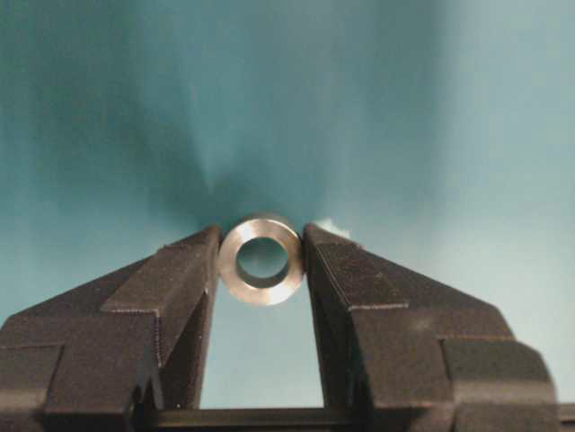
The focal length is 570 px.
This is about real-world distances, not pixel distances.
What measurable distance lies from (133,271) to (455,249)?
0.302 ft

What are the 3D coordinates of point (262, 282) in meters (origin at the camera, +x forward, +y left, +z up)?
(0.167, 0.004, -0.020)

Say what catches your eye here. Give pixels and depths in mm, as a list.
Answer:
- washer (260, 290): 165 mm

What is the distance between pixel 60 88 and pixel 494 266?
0.415ft

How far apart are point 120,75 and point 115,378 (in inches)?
3.72

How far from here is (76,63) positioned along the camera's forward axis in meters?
0.144

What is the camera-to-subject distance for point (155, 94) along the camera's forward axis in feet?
0.480

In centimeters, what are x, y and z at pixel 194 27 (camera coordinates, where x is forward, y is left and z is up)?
(14.2, 2.0, 4.6)

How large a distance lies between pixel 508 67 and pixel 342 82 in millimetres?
42

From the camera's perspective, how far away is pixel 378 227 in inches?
6.18

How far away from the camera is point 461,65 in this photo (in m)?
0.145

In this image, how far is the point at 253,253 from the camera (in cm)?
15.9

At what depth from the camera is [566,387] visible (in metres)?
0.171

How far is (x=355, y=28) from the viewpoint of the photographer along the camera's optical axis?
142mm

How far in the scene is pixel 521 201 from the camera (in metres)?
0.156
